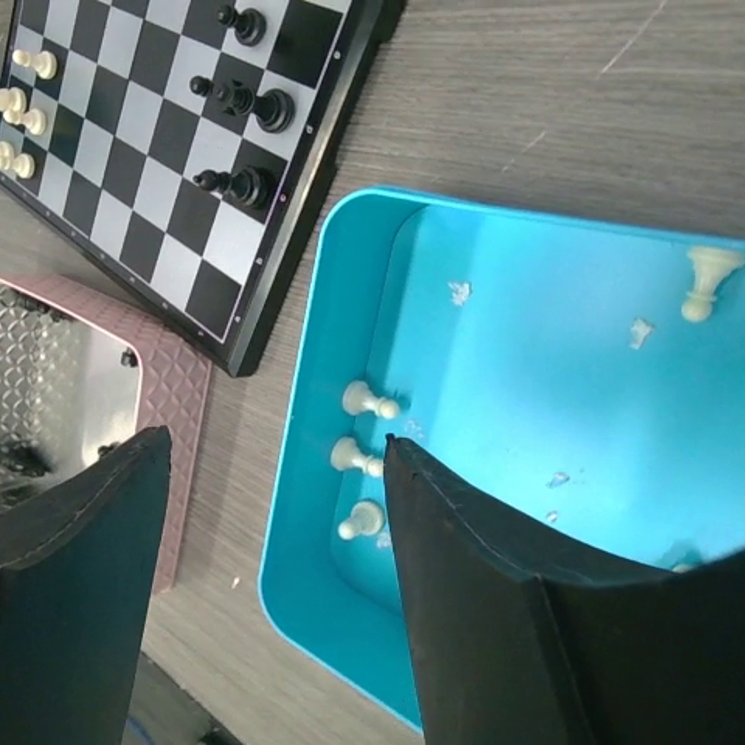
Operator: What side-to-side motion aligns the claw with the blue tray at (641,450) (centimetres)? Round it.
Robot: 13 cm right
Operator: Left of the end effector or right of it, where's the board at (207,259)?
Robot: left
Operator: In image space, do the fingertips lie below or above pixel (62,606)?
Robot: above
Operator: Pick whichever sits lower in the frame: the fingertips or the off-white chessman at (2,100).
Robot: the fingertips
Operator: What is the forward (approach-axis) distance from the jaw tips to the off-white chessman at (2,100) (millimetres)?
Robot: 303 mm
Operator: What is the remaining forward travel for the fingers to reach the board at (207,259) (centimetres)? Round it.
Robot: 16 cm
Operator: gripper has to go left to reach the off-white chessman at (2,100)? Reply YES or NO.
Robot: YES
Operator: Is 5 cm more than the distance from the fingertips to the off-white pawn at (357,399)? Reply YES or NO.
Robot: NO
